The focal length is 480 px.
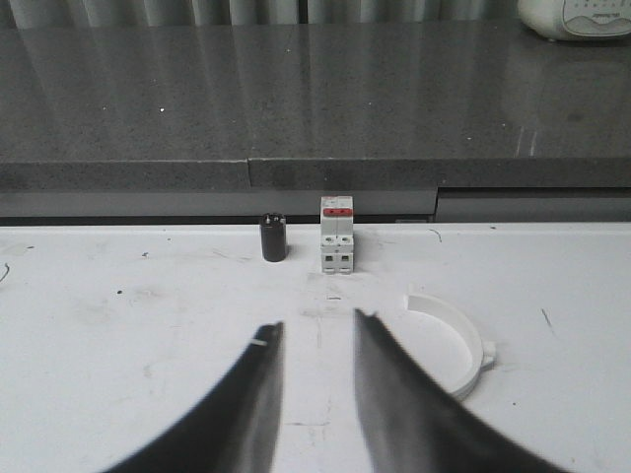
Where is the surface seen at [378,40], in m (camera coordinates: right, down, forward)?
(0.125, -0.349, 0.925)

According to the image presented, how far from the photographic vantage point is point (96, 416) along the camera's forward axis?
407 mm

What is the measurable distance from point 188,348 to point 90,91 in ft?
1.614

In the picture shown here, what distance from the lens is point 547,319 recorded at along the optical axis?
47.7 centimetres

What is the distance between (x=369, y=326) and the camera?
105 mm

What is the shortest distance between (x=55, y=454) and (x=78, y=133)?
0.405m

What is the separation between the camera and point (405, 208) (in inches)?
23.92

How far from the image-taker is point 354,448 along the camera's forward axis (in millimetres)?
377

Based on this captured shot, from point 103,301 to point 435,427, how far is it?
511mm

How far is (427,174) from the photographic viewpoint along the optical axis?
0.560 metres

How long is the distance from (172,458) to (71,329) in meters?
0.481

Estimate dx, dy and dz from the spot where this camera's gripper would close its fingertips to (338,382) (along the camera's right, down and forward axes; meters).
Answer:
(0.020, 0.106, 0.310)

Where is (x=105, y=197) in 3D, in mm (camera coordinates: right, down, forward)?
(-259, -34, 611)

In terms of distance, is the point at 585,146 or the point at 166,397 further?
the point at 585,146

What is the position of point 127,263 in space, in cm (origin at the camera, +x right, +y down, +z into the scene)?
(-21.4, 4.5, 56.6)

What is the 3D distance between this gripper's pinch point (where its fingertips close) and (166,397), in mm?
349

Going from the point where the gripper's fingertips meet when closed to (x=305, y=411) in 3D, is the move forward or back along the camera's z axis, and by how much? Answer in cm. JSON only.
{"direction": "forward", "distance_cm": 28.8}

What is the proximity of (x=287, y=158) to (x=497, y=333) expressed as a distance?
0.290 m

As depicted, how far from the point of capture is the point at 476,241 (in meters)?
0.577

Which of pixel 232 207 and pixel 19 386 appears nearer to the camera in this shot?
pixel 19 386

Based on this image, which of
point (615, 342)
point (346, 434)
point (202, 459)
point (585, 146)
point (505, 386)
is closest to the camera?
point (202, 459)

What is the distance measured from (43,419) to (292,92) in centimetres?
51.8

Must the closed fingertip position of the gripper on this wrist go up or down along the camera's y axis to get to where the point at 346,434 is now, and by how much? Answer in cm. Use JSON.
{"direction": "down", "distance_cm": 13.4}

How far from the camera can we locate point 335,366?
1.448 feet

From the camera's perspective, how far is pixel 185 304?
0.510 metres

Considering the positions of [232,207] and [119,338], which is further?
[232,207]

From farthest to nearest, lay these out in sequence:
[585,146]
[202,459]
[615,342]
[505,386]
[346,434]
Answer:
[585,146]
[615,342]
[505,386]
[346,434]
[202,459]
